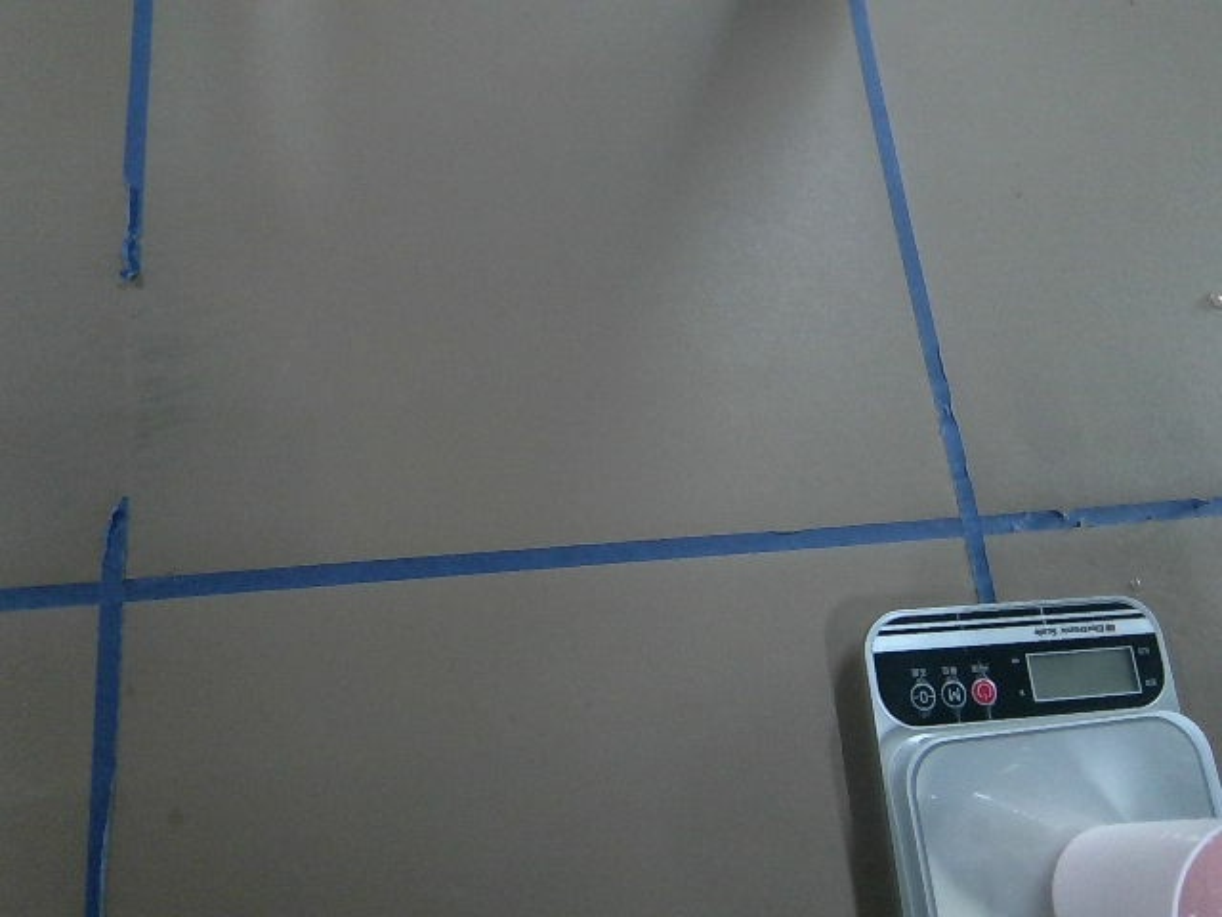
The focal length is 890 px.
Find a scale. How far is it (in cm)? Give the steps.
Position in the image: (1033, 726)
Edges: (882, 777), (1199, 730)
Size in the image = √((1199 - 882)² + (777 - 730)²) = 320 px
Real size ≈ 14.7 cm
Depth = focal length × real size / size in the image = 890 × 14.7 / 320 = 40.9 cm
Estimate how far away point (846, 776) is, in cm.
40.3
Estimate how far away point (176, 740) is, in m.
0.37
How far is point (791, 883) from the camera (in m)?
0.39
